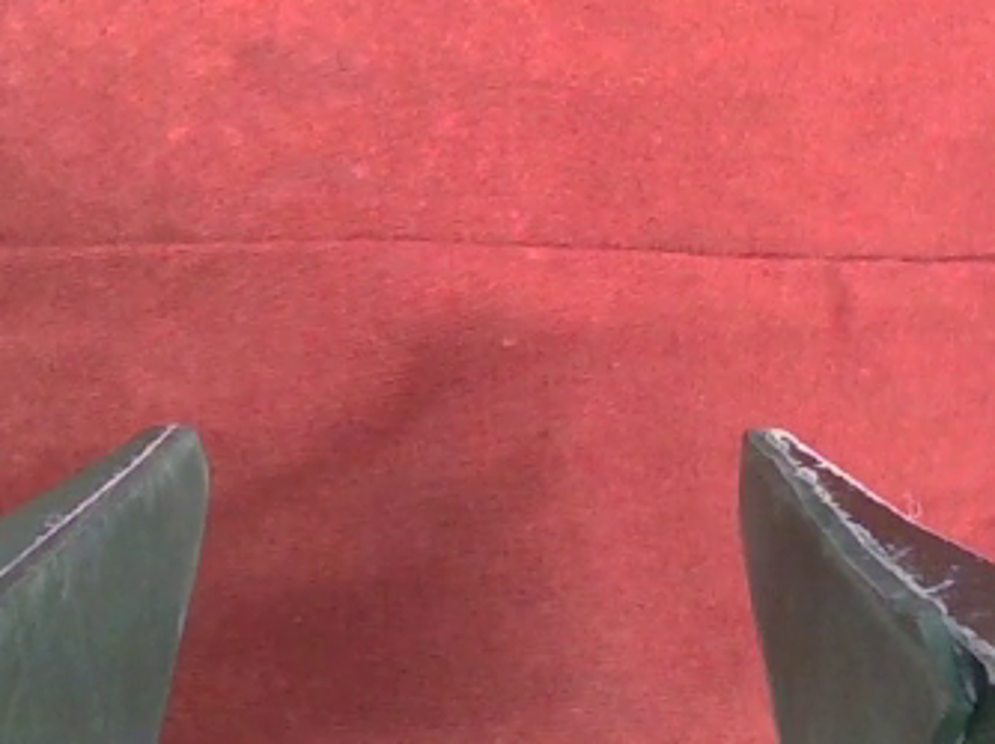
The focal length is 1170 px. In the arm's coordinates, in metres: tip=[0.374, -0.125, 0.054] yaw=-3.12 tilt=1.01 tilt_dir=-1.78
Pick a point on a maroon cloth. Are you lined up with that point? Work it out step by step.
Maroon cloth: pixel (475, 28)
Spot straight below the gripper: (389, 446)
Error right in the picture ≈ 0.015 m
Error up in the picture ≈ 0.072 m
Picture right, in the arm's axes = (cos(yaw), sin(yaw)) = (cos(-3.12), sin(-3.12)) = (-1.000, -0.022)
Picture up, in the arm's axes = (-sin(yaw), cos(yaw)) = (0.022, -1.000)
Move = error right × picture right + error up × picture up = 0.015 × (-1.000, -0.022) + 0.072 × (0.022, -1.000) = (-0.013, -0.072) m
Goal = tip + move = (0.374, -0.125) + (-0.013, -0.072) = (0.361, -0.197) m
Distance to move = √((-0.013)² + (-0.072)²) = 0.073 m
Lined up (within 0.02 m)? 0.073 ≥ 0.02, so no
